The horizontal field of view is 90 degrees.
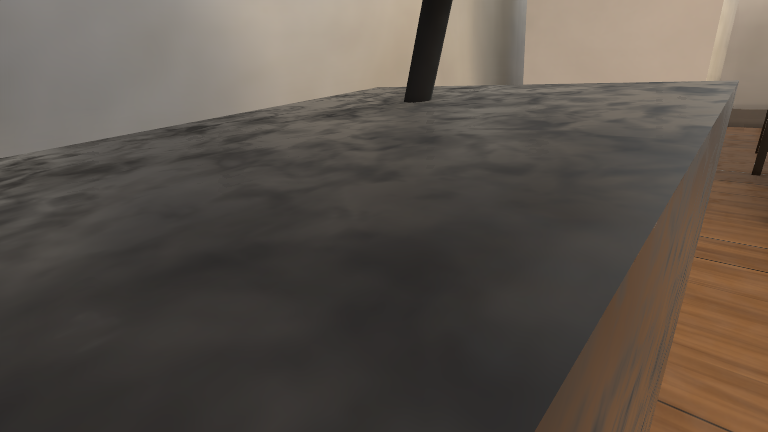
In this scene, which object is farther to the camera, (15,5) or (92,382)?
(15,5)

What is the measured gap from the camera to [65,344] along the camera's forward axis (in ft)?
0.262

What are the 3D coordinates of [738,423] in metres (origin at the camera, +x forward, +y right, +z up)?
(0.546, 0.503, -0.294)

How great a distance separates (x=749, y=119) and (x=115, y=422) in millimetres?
2737

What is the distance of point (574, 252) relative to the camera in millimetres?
95

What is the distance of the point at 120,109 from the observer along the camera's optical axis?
591 millimetres

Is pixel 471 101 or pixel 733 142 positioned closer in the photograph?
pixel 471 101

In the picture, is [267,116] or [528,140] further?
[267,116]

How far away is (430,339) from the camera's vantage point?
0.234 ft

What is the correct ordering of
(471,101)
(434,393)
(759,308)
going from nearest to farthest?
(434,393) < (471,101) < (759,308)

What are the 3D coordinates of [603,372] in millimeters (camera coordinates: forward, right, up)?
(89, 51, -36)

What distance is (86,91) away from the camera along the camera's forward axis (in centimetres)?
55.6

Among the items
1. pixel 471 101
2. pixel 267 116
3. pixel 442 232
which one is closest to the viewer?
pixel 442 232

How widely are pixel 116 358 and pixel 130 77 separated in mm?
663

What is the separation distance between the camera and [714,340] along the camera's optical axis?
69.0 centimetres

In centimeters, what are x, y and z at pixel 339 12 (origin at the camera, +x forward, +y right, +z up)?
(84.9, -9.8, 44.9)

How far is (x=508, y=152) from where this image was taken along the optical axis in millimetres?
184

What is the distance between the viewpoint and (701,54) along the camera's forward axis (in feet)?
2.908

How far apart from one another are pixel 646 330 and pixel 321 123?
0.846 ft

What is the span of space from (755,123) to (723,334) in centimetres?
190.1

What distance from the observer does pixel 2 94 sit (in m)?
0.495

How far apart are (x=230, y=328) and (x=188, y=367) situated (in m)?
0.011

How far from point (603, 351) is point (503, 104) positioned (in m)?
0.273
